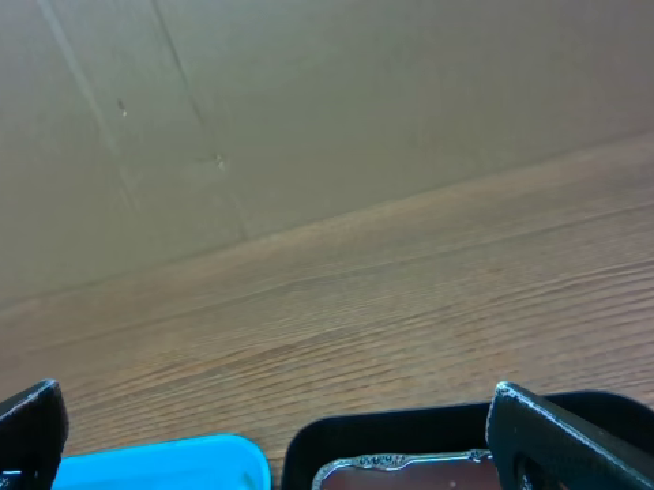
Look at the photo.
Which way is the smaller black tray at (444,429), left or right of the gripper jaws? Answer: Right
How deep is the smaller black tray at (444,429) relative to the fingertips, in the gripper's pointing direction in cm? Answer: 11.4cm
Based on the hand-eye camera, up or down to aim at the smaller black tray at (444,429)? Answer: Down
